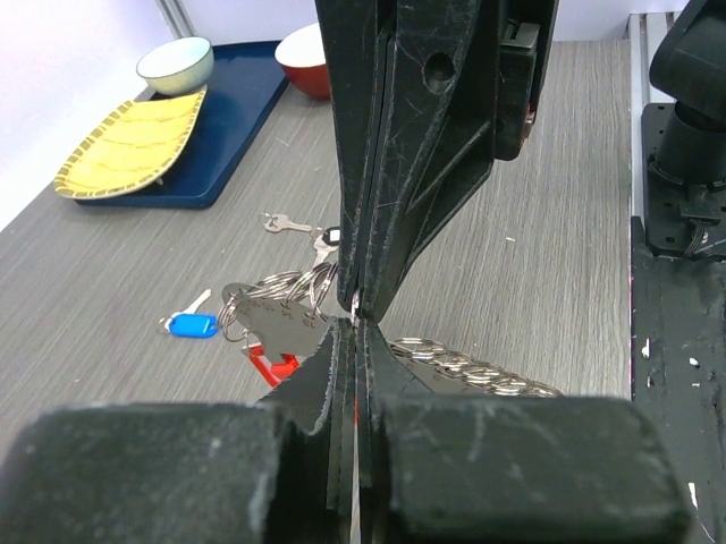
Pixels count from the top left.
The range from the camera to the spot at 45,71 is 60.8 cm.
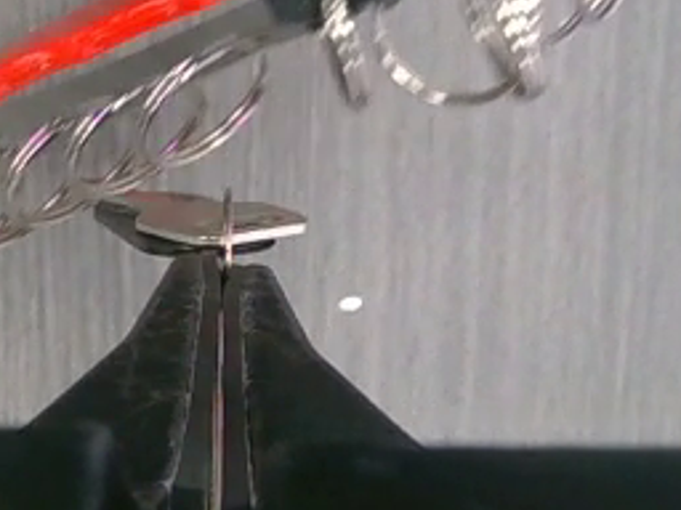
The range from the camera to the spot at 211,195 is 25.0 cm.
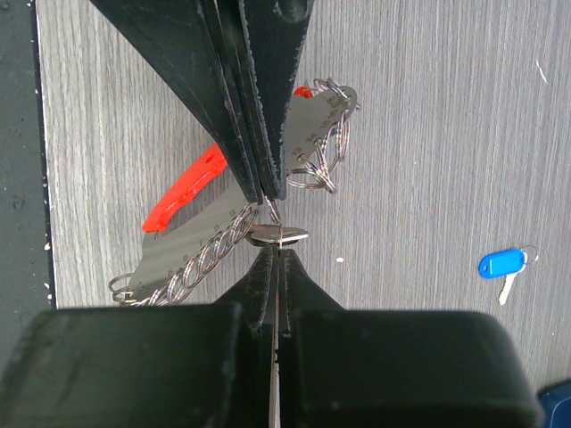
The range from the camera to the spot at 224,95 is 8.9 cm.
